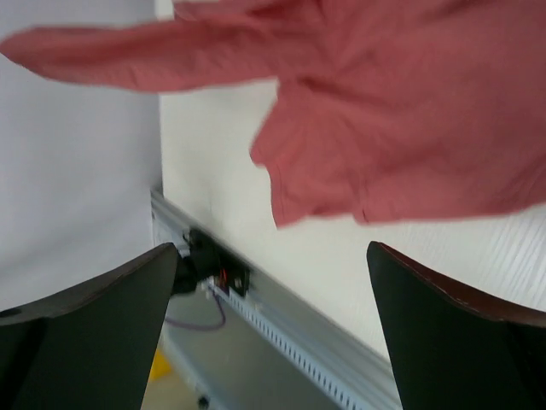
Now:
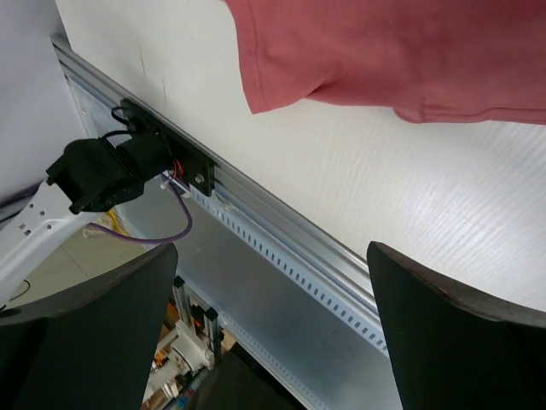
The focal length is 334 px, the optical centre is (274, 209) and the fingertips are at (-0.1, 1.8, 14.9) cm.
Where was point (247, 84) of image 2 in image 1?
[275, 210]
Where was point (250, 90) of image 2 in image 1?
[276, 214]
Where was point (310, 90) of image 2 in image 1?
[310, 211]
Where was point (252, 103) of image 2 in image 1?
[277, 221]
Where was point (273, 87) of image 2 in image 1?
[289, 211]
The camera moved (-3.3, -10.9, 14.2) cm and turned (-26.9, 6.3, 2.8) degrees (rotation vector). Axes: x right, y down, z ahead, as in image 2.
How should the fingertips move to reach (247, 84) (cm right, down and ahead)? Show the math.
In image 1: (275, 210)
Lens distortion: small
Without the rotation = (275, 210) rotated by (26.9, -6.3, -2.8) degrees = (231, 41)
Disparity in y = 41 - 84 = -43 px
Pixels from centre = 41 - 209 = -168 px
Depth = (focal length * move down - pixels from centre * move ahead) / disparity = (334 * (-10.9) - (-168) * 14.2) / (-43) = (-3640.6 - (-2385.6)) / (-43) = -1255 / (-43) = 29.2 cm
Right of the camera = (x - centre x) * depth / focal length = (247 - 274) * 29.2 / 334 = -2.4 cm
Down from the camera = (y - centre y) * depth / focal length = (84 - 209) * 29.2 / 334 = -10.9 cm
From the fingertips = (right, down, depth) - fingertips = (-2.4, -10.9, 29.2) - (-0.1, 1.8, 14.9) = (-2.3, -12.7, 14.3) cm
Would the fingertips close on that exact spot? no
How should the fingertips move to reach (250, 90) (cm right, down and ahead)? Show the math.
In image 1: (276, 214)
Lens distortion: small
Without the rotation = (276, 214) rotated by (26.9, -6.3, -2.8) degrees = (233, 46)
Disparity in y = 46 - 90 = -44 px
Pixels from centre = 46 - 209 = -163 px
Depth = (focal length * move down - pixels from centre * move ahead) / disparity = (334 * (-10.9) - (-163) * 14.2) / (-44) = (-3640.6 - (-2314.6)) / (-44) = -1326 / (-44) = 30.1 cm
Right of the camera = (x - centre x) * depth / focal length = (250 - 274) * 30.1 / 334 = -2.2 cm
Down from the camera = (y - centre y) * depth / focal length = (90 - 209) * 30.1 / 334 = -10.7 cm
From the fingertips = (right, down, depth) - fingertips = (-2.2, -10.7, 30.1) - (-0.1, 1.8, 14.9) = (-2.1, -12.5, 15.2) cm
Would the fingertips close on that exact spot? no
